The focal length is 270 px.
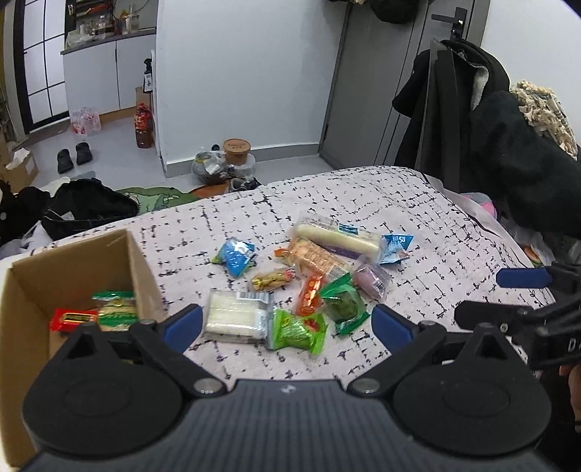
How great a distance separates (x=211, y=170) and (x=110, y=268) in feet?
3.31

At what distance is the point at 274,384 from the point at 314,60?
1522 millimetres

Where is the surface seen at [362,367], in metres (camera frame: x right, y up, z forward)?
(0.080, -0.132, 0.255)

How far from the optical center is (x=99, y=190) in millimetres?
874

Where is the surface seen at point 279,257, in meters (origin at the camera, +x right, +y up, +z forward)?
(-0.010, -0.020, 0.353)

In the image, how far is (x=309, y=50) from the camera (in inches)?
45.05

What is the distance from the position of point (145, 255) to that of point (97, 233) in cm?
10.1

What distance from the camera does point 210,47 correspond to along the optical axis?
965 mm

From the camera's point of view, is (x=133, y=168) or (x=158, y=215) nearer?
(x=158, y=215)

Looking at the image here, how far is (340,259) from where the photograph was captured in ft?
1.20

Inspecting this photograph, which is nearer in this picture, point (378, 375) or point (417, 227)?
point (378, 375)

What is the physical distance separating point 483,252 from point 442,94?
33.9 centimetres

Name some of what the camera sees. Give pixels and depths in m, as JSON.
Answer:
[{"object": "orange packet", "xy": [309, 292], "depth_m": 0.296}, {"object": "bed", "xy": [418, 203], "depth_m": 0.473}, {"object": "long white stick", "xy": [336, 238], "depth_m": 0.354}, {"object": "green-and-cream packet", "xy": [116, 309], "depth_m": 0.233}, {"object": "bright green packet", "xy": [296, 329], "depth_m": 0.256}, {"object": "red bar", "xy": [73, 318], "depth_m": 0.214}]

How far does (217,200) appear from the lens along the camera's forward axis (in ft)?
1.41

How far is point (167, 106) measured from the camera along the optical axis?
3.589 feet

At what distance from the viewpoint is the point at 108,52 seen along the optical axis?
54.91 inches

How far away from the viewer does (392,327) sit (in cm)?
11.0

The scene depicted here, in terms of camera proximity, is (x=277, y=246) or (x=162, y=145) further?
(x=162, y=145)
